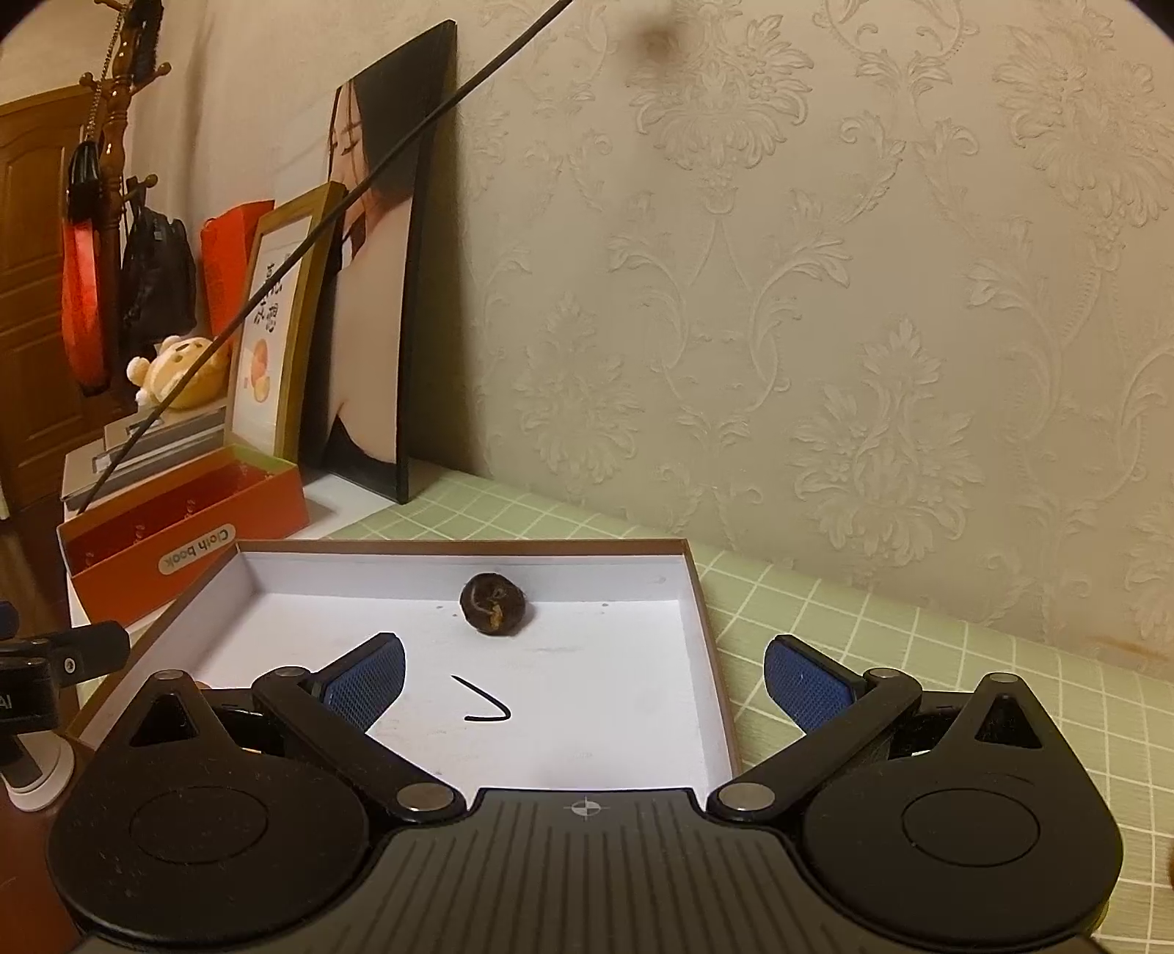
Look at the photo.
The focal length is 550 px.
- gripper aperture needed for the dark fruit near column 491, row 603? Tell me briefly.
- Roughly 4.1 cm.
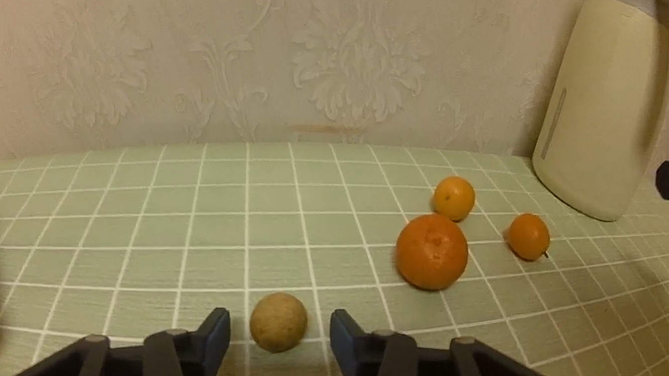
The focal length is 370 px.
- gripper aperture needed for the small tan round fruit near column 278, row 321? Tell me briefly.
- Roughly 2.6 cm.
